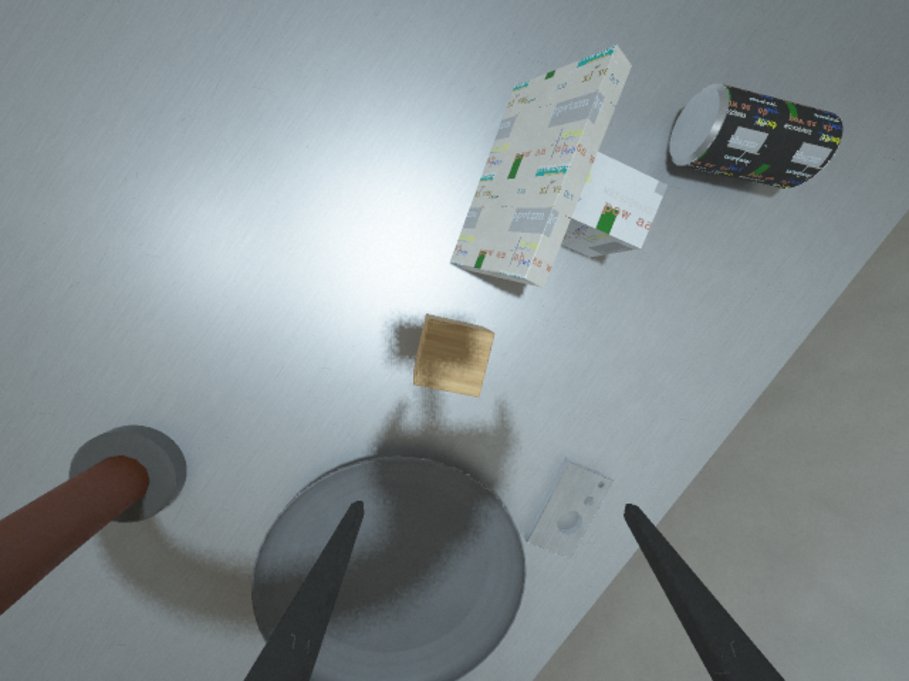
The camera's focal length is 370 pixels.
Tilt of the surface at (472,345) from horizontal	0 deg
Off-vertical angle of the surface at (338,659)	72 deg
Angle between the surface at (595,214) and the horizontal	0 deg
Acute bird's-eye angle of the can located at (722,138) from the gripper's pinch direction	9 deg
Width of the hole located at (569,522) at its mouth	0.029 m
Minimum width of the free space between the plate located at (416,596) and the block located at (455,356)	0.082 m
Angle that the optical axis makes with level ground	79 deg
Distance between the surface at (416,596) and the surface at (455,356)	0.289 m
